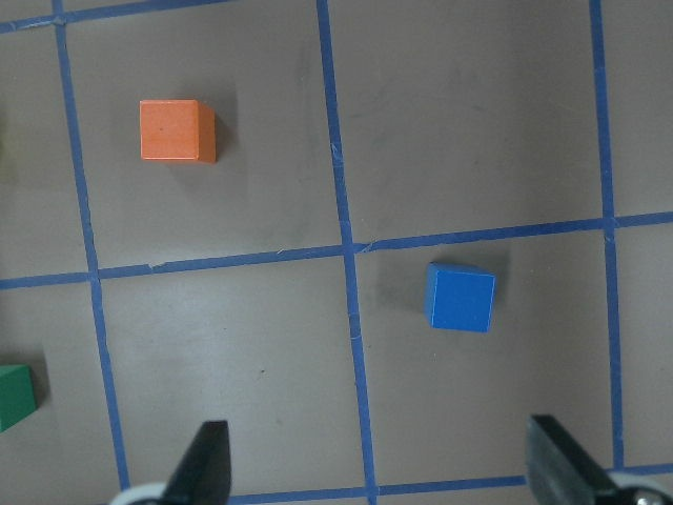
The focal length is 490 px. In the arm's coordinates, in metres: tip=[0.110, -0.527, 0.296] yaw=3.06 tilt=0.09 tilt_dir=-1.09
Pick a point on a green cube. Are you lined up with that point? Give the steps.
Green cube: at (17, 400)
Going straight down, the gripper lands at: (368, 303)
Error right in the picture: about -0.332 m
Error up in the picture: about -0.086 m
Picture right, in the arm's axes = (cos(yaw), sin(yaw)) = (cos(3.06), sin(3.06)) = (-0.997, 0.082)
Picture up, in the arm's axes = (-sin(yaw), cos(yaw)) = (-0.082, -0.997)
Move = error right * picture right + error up * picture up = -0.332 * (-0.997, 0.082) + (-0.086) * (-0.082, -0.997) = (0.338, 0.059) m
New position = tip + move = (0.110, -0.527) + (0.338, 0.059) = (0.448, -0.468) m
Distance to move = sqrt(0.338^2 + 0.059^2) = 0.343 m
Lined up (within 0.02 m)? 0.343 >= 0.02, so no
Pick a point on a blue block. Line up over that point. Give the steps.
Blue block: at (459, 291)
Going straight down, the gripper lands at: (368, 303)
Error right in the picture: about 0.074 m
Error up in the picture: about 0.016 m
Picture right, in the arm's axes = (cos(yaw), sin(yaw)) = (cos(3.06), sin(3.06)) = (-0.997, 0.082)
Picture up, in the arm's axes = (-sin(yaw), cos(yaw)) = (-0.082, -0.997)
Move = error right * picture right + error up * picture up = 0.074 * (-0.997, 0.082) + 0.016 * (-0.082, -0.997) = (-0.075, -0.010) m
New position = tip + move = (0.110, -0.527) + (-0.075, -0.010) = (0.035, -0.537) m
Distance to move = sqrt((-0.075)^2 + (-0.010)^2) = 0.076 m
Lined up to begin with (within 0.02 m)? 0.076 >= 0.02, so no
